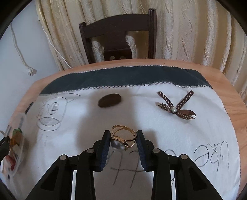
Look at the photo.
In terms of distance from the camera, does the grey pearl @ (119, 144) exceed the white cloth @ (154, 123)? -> No
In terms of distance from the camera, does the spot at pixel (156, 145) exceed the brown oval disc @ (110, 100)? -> No
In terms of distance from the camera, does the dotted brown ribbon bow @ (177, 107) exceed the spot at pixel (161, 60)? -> No
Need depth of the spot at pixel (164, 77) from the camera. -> 22cm
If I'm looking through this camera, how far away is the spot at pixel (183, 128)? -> 13cm
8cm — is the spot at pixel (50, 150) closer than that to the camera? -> No
